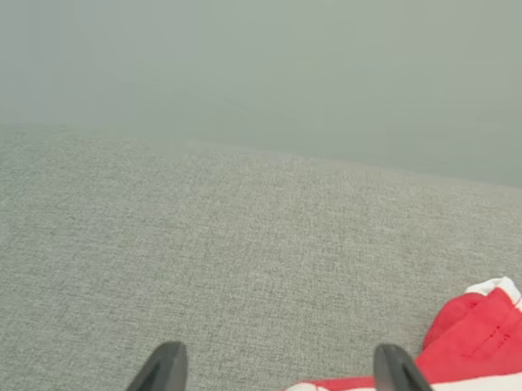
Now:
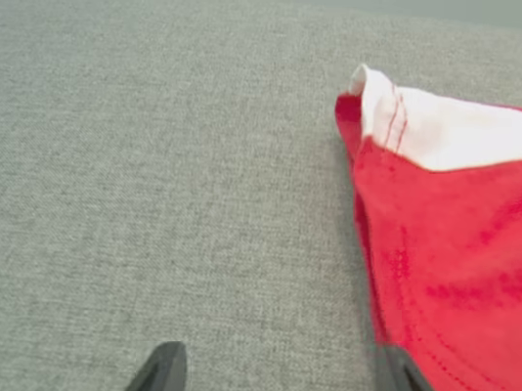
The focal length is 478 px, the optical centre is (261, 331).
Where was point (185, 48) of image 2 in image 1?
[204, 197]
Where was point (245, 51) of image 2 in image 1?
[251, 201]
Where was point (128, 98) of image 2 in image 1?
[160, 237]
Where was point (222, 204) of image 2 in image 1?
[228, 327]
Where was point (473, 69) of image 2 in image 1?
[426, 223]
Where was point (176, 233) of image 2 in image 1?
[194, 347]
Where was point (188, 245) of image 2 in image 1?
[202, 357]
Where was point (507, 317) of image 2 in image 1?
out of view
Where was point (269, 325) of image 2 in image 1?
out of view
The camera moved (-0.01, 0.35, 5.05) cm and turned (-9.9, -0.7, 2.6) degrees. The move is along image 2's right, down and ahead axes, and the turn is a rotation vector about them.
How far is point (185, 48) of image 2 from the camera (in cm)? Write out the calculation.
In image 1: (204, 197)
Lens distortion: small
With the camera's turn undone = (204, 197) rotated by (9.9, 0.7, -2.6) degrees = (198, 106)
Disparity in y = 106 - 48 = 58 px
Pixels from centre = 106 - 331 = -225 px
Depth = (focal length · move down - pixels from centre · move ahead) / disparity = (478 · 0.35 - (-225) · 5.05) / 58 = (167.3 - (-1136.25)) / 58 = 1303.55 / 58 = 22.5 cm
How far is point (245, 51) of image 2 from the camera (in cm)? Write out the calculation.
In image 1: (251, 201)
Lens distortion: small
With the camera's turn undone = (251, 201) rotated by (9.9, 0.7, -2.6) degrees = (248, 108)
Disparity in y = 108 - 51 = 57 px
Pixels from centre = 108 - 331 = -223 px
Depth = (focal length · move down - pixels from centre · move ahead) / disparity = (478 · 0.35 - (-223) · 5.05) / 57 = (167.3 - (-1126.15)) / 57 = 1293.45 / 57 = 22.7 cm
